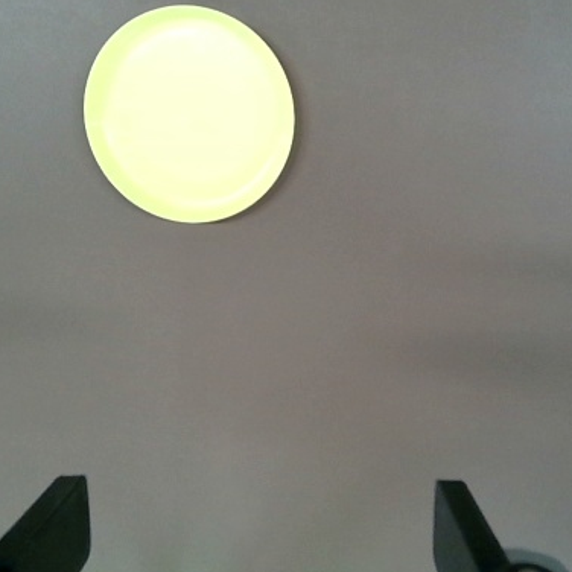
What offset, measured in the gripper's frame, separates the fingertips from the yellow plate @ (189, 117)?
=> 3.6 inches left; 6.4 inches up; 15.2 inches forward
